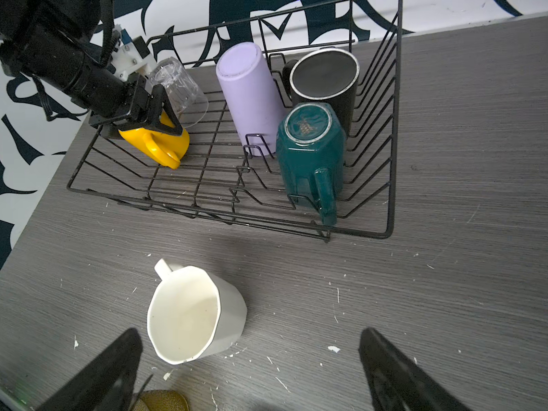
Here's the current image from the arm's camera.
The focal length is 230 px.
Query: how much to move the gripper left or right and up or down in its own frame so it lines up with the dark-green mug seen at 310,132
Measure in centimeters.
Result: 5.4 cm to the right; 4.9 cm up.
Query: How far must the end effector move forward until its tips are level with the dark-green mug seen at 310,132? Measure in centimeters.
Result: Approximately 17.1 cm.
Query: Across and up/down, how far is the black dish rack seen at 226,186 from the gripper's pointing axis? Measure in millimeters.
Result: 52 mm to the left; 61 mm down.
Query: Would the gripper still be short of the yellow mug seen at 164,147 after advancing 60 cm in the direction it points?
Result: No.
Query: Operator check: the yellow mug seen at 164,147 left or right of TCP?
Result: Left.
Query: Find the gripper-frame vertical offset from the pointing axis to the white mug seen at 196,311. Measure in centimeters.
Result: 15.9 cm down.
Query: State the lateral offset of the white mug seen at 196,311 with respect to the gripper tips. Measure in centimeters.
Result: 7.7 cm to the left.
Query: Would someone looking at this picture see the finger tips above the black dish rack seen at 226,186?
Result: No.
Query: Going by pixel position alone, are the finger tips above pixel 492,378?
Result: Yes.
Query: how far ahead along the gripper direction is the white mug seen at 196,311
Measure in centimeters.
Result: Approximately 14.8 cm.
